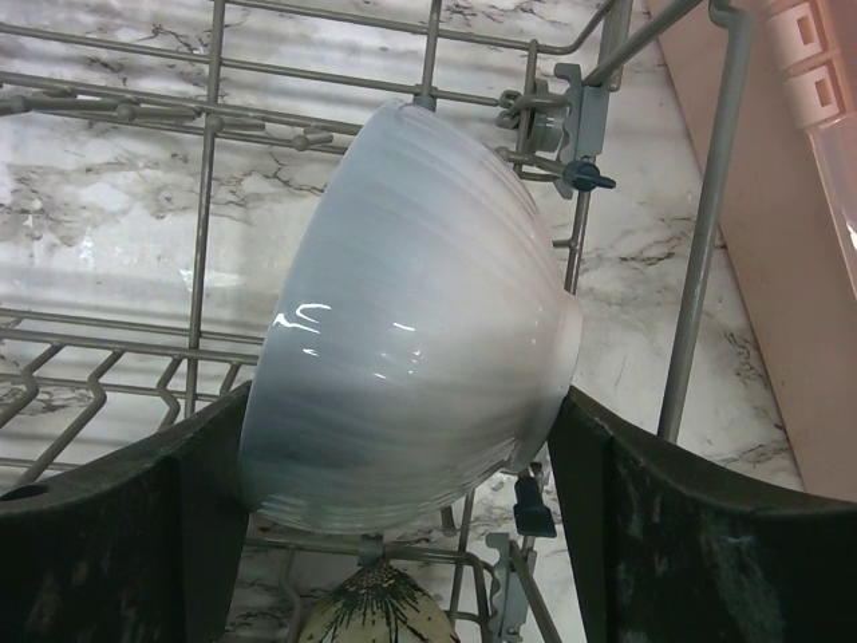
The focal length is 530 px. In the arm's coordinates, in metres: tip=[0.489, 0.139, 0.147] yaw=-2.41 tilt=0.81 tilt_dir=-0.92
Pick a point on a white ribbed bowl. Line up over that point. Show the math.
White ribbed bowl: at (415, 369)
Going straight down, the gripper lands at: (412, 394)
Error right in the picture ~ 0.000 m
Error up in the picture ~ 0.013 m
Picture right, in the arm's axes = (cos(yaw), sin(yaw)) = (cos(-2.41), sin(-2.41)) = (-0.744, -0.668)
Picture up, in the arm's axes = (-sin(yaw), cos(yaw)) = (0.668, -0.744)
Move = error right * picture right + error up * picture up = 0.000 * (-0.744, -0.668) + 0.013 * (0.668, -0.744) = (0.009, -0.010) m
Target = tip + move = (0.489, 0.139) + (0.009, -0.010) = (0.498, 0.129) m
Distance to move = sqrt(0.009**2 + (-0.010)**2) = 0.013 m
Lined up already (within 0.02 m)? 0.013 < 0.02, so yes
